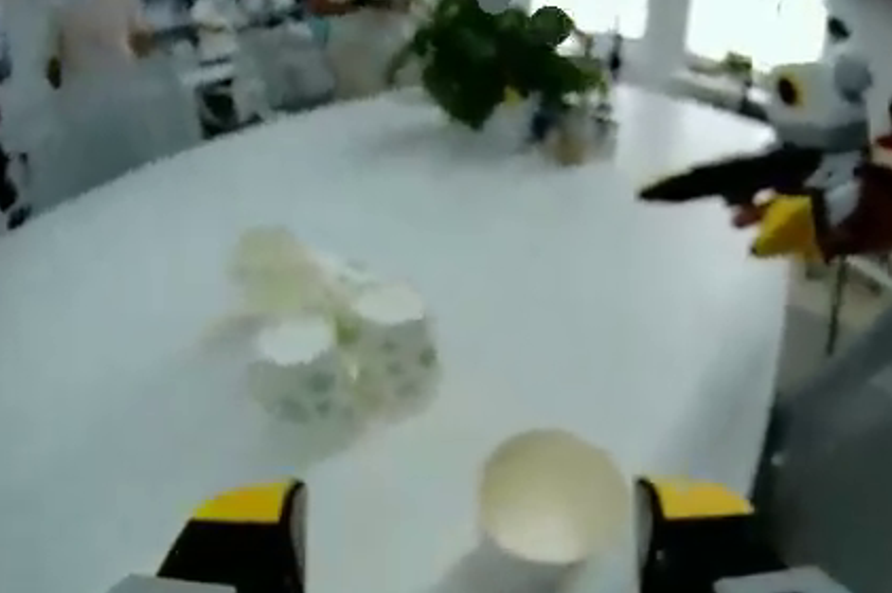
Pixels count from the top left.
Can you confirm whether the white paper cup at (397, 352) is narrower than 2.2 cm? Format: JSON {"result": false}
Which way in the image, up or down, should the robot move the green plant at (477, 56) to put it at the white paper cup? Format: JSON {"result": "down"}
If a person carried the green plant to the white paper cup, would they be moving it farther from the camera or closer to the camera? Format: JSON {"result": "closer"}
